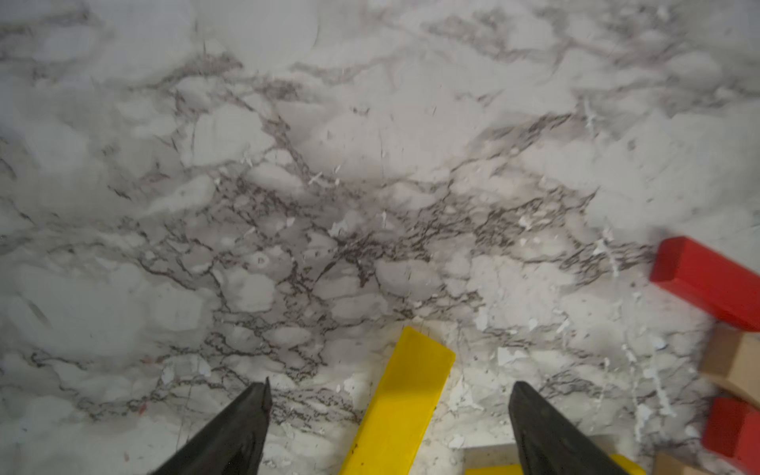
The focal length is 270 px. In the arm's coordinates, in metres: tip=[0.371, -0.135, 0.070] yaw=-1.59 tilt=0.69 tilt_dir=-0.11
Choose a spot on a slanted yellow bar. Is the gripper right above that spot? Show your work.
Slanted yellow bar: at (405, 407)
Going straight down, the gripper lands at: (376, 359)
Error right in the image: about 0.014 m
Error up in the image: about -0.020 m
Image right, in the arm's axes = (cos(yaw), sin(yaw)) = (cos(-1.59), sin(-1.59)) = (-0.019, -1.000)
Image up, in the arm's axes = (-sin(yaw), cos(yaw)) = (1.000, -0.019)
Move = error right * image right + error up * image up = 0.014 * (-0.019, -1.000) + (-0.020) * (1.000, -0.019) = (-0.020, -0.014) m
Goal = tip + move = (0.371, -0.135) + (-0.020, -0.014) = (0.351, -0.149) m
Length of the move = sqrt((-0.020)^2 + (-0.014)^2) = 0.024 m
Lined up (within 0.02 m)? 0.024 >= 0.02, so no
